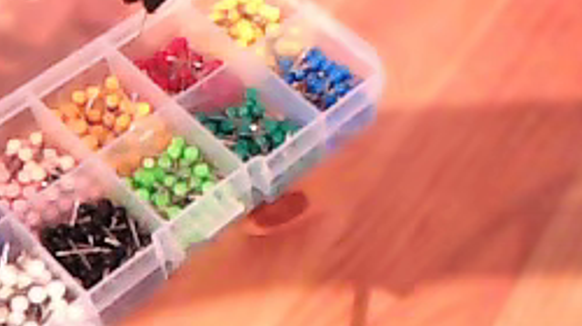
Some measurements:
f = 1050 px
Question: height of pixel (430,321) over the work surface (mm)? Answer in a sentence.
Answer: Its height is 0 mm.

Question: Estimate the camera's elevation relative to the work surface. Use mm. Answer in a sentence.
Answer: It's 235 mm up.

